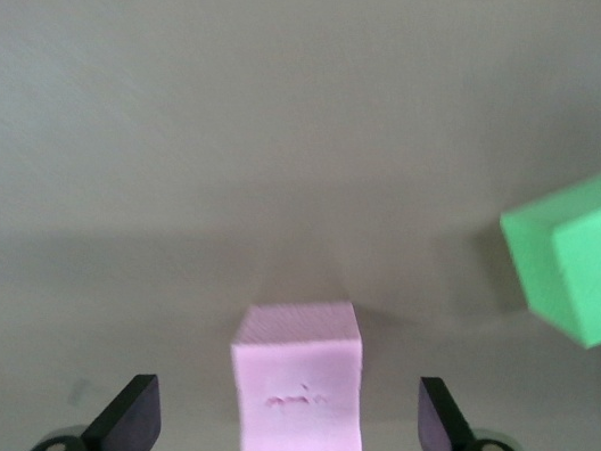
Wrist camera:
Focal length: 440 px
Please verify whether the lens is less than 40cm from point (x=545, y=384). yes
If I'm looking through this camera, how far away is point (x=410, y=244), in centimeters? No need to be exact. 25cm
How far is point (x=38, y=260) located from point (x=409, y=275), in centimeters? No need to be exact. 22cm
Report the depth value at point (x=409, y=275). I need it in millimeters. 257mm
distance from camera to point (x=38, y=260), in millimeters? 266mm
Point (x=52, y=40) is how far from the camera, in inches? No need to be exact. 10in
